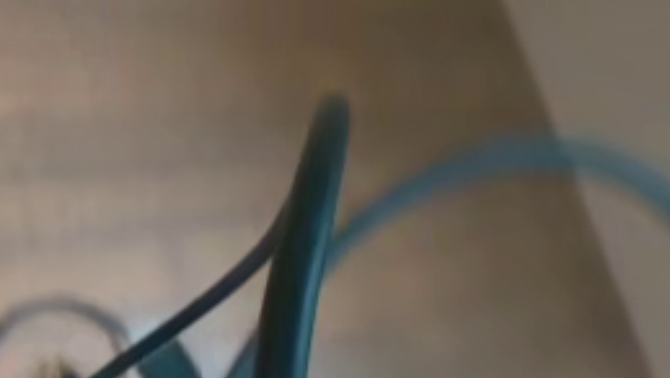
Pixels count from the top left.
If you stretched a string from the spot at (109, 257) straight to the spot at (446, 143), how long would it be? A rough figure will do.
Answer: 41 centimeters
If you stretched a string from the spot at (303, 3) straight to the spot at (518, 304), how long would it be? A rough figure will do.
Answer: 36 centimeters
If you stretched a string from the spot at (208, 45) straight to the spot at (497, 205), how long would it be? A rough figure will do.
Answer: 36 centimeters
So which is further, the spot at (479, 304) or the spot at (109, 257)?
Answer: the spot at (479, 304)
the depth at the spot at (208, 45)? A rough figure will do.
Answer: 69 centimeters
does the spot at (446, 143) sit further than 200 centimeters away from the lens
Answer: no
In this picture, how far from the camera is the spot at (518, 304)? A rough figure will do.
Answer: 85 centimeters
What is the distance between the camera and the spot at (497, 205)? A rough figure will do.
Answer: 88 centimeters
